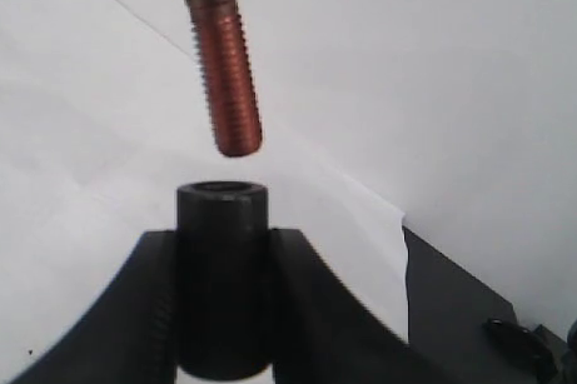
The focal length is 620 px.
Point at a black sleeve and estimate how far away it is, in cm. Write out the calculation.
Location: (220, 209)
Endpoints: (222, 181), (222, 379)
Size in pixels = 379 - 181 = 198 px
Actual size: about 3.4 cm
Depth = focal length * actual size / size in pixels = 620 * 3.4 / 198 = 10.6 cm
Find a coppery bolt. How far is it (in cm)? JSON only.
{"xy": [223, 70], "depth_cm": 10.8}
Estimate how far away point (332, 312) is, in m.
0.085
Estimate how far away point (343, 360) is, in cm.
7.3
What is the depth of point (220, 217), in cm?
10.7
